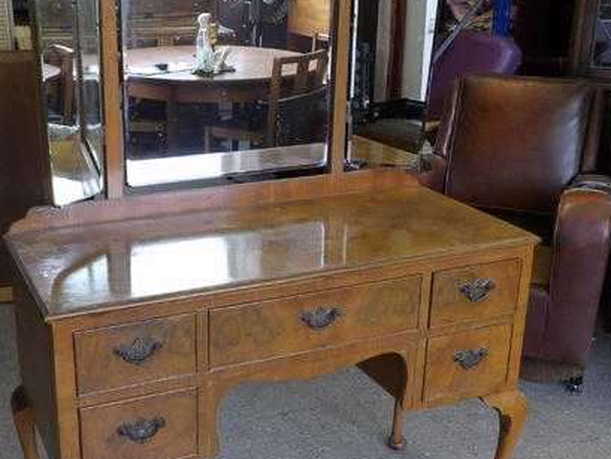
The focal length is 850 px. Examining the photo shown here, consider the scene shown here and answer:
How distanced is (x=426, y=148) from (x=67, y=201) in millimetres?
1385

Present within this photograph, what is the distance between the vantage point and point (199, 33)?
210cm

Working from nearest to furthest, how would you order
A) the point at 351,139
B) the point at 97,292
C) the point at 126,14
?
the point at 97,292, the point at 126,14, the point at 351,139

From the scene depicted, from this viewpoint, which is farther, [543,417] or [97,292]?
[543,417]

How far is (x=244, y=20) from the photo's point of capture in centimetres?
215

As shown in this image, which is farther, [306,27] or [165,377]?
[306,27]

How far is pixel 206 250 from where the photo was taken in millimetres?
1761

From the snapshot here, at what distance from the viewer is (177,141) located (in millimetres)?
2133

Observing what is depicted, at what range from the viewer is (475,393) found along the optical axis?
2017 mm

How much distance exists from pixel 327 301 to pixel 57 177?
0.99 meters

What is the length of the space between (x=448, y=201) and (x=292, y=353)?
0.70 metres

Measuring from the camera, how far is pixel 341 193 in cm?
217

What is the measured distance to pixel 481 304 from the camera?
1.93 metres

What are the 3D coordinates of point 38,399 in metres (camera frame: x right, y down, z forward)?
(-0.56, 0.35, 1.73)

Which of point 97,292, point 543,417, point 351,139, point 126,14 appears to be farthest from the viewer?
point 543,417

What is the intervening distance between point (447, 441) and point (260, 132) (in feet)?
3.67

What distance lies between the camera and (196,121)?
2169mm

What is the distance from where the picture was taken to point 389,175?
7.39 feet

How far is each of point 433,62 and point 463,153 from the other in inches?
27.1

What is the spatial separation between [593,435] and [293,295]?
57.2 inches

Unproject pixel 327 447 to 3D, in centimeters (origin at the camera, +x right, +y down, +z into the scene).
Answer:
(7, 65, 255)

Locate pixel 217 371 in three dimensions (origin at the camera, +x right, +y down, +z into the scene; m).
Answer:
(-0.17, 0.28, 1.65)

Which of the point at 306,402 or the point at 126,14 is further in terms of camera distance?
the point at 306,402
